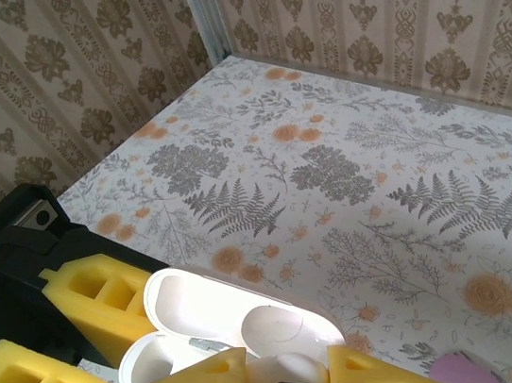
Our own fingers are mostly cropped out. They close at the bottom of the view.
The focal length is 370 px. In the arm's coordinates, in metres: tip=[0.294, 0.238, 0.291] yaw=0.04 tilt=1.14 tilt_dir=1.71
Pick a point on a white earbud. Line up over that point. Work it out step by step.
White earbud: at (283, 382)
Going straight down, the gripper lands at: (286, 366)
Error right in the image ≈ 0.003 m
Error up in the image ≈ -0.007 m
Image right, in the arm's axes = (cos(yaw), sin(yaw)) = (cos(0.04), sin(0.04)) = (0.999, 0.040)
Image up, in the arm's axes = (-sin(yaw), cos(yaw)) = (-0.040, 0.999)
Move = error right × image right + error up × image up = 0.003 × (0.999, 0.040) + (-0.007) × (-0.040, 0.999) = (0.003, -0.007) m
New position = tip + move = (0.294, 0.238) + (0.003, -0.007) = (0.297, 0.231) m
Length of the move = √(0.003² + (-0.007)²) = 0.008 m
Lined up to begin with (within 0.02 m)? 0.008 < 0.02, so yes
